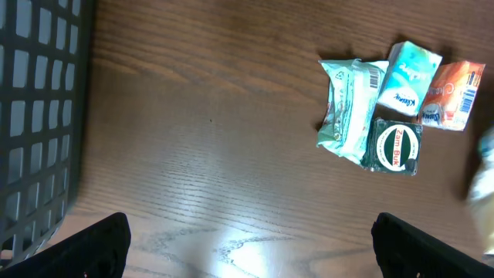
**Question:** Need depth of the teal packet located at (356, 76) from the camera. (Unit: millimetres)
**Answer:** approximately 276 millimetres

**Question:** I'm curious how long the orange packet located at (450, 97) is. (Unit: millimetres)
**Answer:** approximately 74 millimetres

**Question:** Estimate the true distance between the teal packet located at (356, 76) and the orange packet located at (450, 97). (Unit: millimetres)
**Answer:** approximately 107 millimetres

